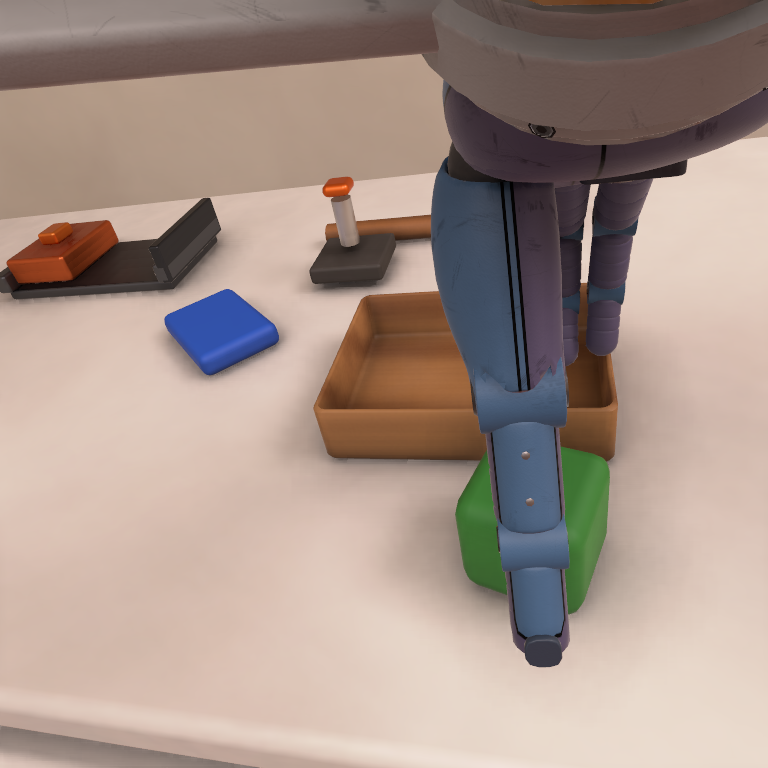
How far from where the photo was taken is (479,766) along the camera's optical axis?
0.21 metres

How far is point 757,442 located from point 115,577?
316 millimetres

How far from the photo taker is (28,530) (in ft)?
1.10

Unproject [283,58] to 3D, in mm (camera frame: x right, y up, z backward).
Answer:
(-13, 42, -80)

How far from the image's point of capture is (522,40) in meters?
0.07

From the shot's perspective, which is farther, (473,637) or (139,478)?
(139,478)

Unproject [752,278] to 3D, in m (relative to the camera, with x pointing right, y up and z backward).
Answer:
(0.243, 0.070, -0.406)

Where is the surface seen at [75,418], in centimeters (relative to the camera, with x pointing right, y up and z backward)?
(-20.8, -2.3, -41.6)

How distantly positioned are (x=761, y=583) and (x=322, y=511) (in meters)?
0.19

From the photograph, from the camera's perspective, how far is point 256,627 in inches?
10.34

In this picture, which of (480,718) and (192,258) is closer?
(480,718)

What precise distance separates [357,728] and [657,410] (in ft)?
0.70

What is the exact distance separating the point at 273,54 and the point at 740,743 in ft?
0.77

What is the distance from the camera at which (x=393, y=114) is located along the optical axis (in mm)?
1078

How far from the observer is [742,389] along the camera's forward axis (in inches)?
12.81

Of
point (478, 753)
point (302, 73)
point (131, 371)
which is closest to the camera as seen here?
point (478, 753)

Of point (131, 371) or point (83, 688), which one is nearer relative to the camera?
point (83, 688)

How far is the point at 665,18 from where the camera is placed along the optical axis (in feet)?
0.22

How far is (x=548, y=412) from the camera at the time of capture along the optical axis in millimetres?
144

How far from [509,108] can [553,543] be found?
0.11 m

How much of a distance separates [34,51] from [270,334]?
0.36 metres

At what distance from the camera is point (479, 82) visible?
0.08 meters

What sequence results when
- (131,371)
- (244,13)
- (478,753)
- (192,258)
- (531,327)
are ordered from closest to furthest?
(244,13) → (531,327) → (478,753) → (131,371) → (192,258)
